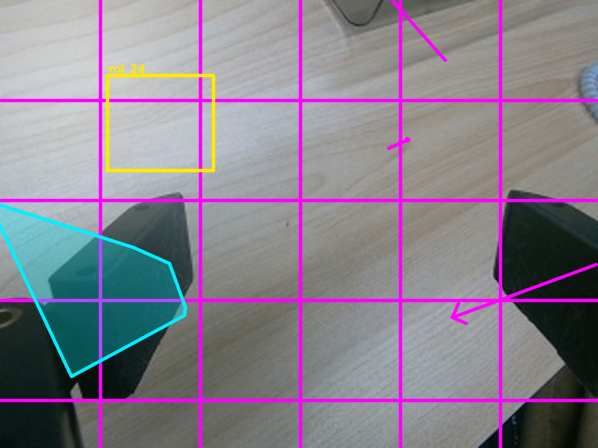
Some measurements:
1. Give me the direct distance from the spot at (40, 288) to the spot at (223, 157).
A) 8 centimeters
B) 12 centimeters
A
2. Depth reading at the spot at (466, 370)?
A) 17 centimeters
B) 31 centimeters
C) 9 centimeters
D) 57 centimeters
A
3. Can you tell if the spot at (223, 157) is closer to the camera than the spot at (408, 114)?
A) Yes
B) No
A
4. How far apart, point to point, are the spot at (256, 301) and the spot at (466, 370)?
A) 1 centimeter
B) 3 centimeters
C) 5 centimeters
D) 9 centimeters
D
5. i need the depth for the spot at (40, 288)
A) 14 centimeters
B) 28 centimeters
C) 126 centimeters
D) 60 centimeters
A
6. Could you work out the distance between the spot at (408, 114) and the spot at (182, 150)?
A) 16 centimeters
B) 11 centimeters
B
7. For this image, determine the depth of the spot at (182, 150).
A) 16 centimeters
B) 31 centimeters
A
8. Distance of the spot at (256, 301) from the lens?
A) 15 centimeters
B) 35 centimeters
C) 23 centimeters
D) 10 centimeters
A
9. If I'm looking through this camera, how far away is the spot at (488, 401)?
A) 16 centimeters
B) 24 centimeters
A
